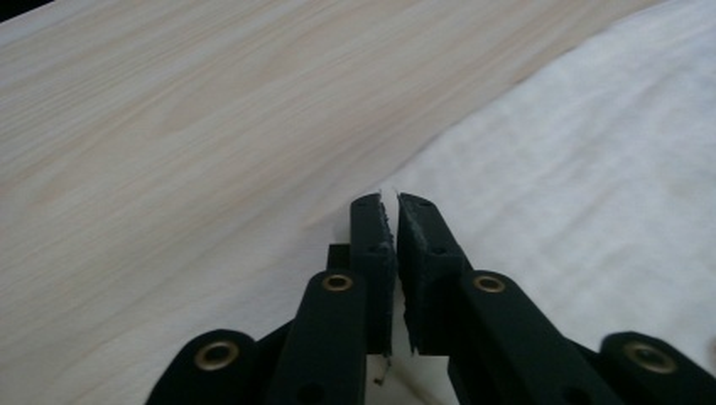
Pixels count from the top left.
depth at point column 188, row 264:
12.1 cm.
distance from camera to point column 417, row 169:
13.1 cm.
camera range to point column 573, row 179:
12.6 cm.
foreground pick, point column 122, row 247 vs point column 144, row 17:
Point column 122, row 247.
